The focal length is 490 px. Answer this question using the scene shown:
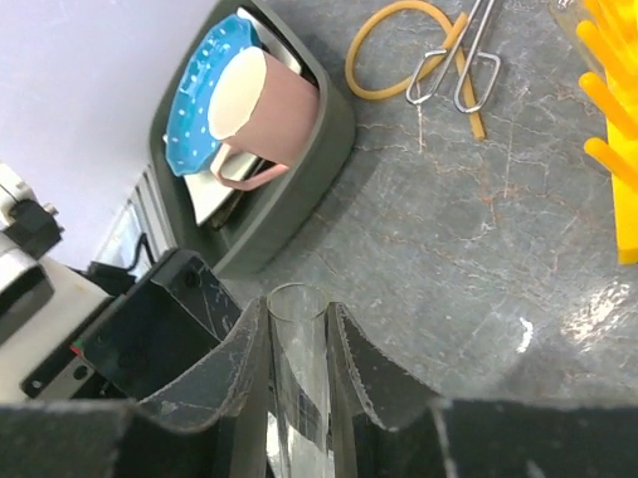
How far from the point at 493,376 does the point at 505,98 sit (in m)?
0.20

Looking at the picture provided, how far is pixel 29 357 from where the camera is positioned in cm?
19.2

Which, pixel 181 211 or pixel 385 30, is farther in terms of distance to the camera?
pixel 181 211

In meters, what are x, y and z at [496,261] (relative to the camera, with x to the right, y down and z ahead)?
(0.120, 0.015, 0.335)

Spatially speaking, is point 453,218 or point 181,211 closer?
point 453,218

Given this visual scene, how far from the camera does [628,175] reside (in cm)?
25.7

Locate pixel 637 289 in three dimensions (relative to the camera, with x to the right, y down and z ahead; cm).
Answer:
(17.4, 2.8, 27.1)

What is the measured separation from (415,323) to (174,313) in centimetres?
21.1

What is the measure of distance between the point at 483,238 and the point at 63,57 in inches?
24.36

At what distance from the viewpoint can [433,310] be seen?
1.181ft

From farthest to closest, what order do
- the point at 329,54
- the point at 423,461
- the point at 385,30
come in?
1. the point at 329,54
2. the point at 385,30
3. the point at 423,461

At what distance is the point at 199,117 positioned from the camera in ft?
2.00

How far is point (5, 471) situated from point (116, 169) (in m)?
0.84

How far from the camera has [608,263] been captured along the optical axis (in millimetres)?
285

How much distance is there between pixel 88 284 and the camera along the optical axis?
210 mm

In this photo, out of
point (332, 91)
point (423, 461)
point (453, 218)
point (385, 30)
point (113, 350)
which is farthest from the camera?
point (385, 30)

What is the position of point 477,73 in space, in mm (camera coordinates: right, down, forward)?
(123, -129, 385)

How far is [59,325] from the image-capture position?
0.20 m

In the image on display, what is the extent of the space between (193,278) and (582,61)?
289 mm

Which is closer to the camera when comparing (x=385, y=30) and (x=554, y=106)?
(x=554, y=106)

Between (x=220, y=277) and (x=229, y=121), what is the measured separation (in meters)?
0.15

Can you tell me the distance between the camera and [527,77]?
0.35 m

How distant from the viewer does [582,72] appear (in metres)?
0.32
